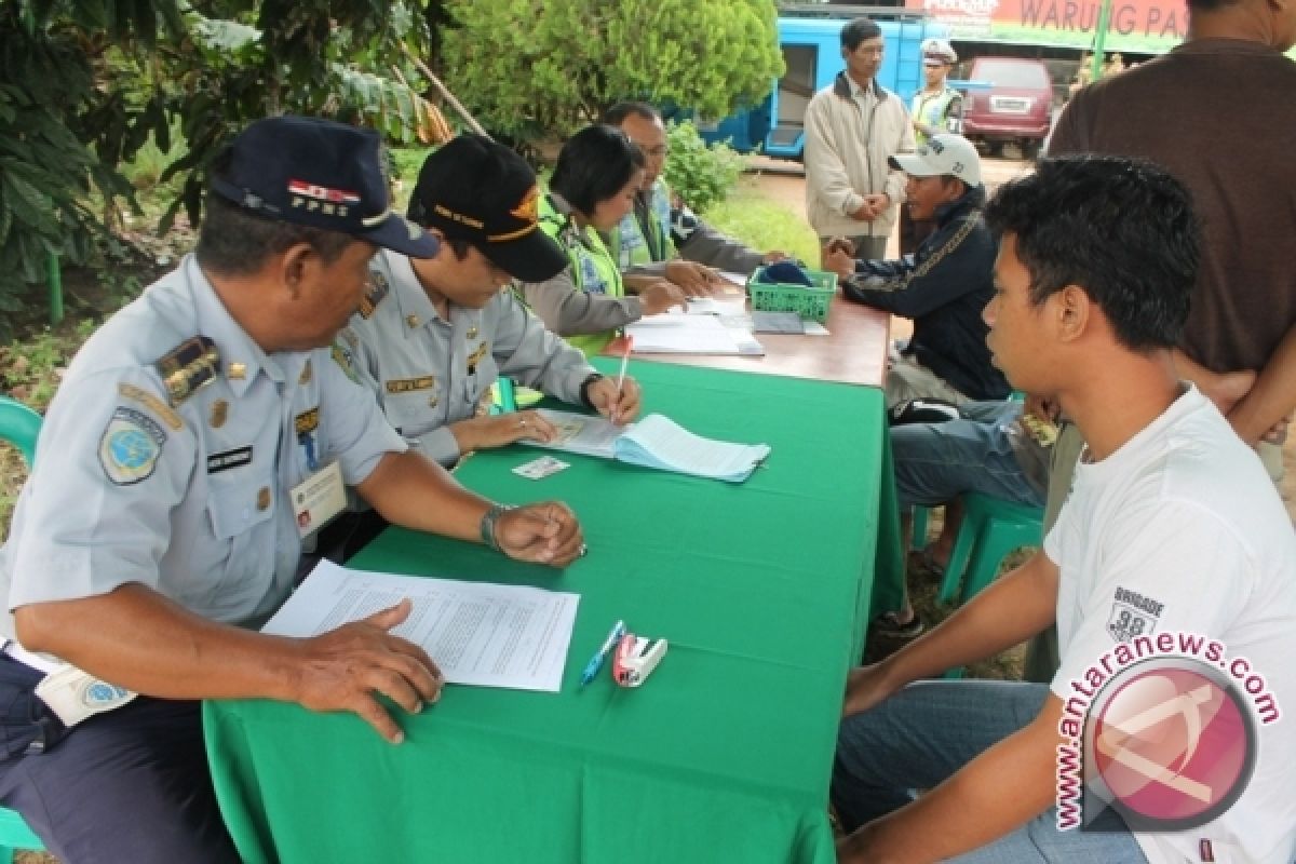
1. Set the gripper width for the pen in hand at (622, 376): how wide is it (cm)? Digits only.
1.2
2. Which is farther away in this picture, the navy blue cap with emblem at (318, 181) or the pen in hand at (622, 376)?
pen in hand
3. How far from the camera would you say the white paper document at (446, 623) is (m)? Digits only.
1.405
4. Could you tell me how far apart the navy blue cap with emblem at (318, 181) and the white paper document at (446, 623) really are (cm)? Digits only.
46.0
